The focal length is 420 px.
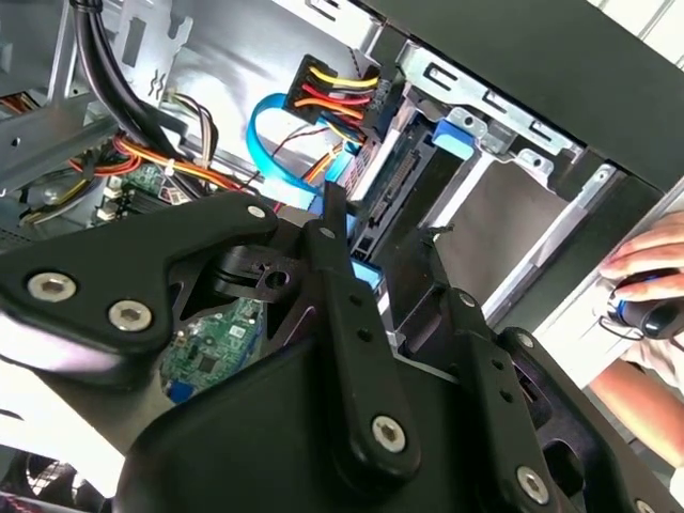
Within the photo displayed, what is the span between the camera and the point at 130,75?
0.25 meters

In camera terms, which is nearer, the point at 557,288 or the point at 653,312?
the point at 557,288

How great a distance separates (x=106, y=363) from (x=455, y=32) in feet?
0.46

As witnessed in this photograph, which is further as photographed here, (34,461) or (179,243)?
(34,461)

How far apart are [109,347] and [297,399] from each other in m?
0.03

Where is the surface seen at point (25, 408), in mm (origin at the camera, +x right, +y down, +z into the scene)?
(-48, 24, 64)

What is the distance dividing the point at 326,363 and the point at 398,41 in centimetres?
11.7

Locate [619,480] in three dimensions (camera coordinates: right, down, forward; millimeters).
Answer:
(53, 43, 80)

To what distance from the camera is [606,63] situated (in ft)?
0.47

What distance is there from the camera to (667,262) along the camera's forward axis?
1.124 feet

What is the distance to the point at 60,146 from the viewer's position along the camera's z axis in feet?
0.76

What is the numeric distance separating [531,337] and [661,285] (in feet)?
1.02

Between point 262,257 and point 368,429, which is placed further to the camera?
point 262,257

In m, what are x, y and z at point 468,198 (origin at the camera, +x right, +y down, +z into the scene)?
(0.095, -0.041, 0.314)

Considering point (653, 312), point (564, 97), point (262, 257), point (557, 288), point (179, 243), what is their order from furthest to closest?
point (653, 312) → point (557, 288) → point (564, 97) → point (262, 257) → point (179, 243)

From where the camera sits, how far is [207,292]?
101 millimetres

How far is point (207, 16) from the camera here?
286mm

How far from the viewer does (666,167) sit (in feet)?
0.53

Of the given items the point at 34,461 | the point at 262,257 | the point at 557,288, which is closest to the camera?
the point at 262,257

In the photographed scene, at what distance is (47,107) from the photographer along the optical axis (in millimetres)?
202

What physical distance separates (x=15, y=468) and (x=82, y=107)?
281mm

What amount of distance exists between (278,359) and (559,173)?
0.491 feet

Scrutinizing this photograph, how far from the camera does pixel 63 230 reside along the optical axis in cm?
34.4
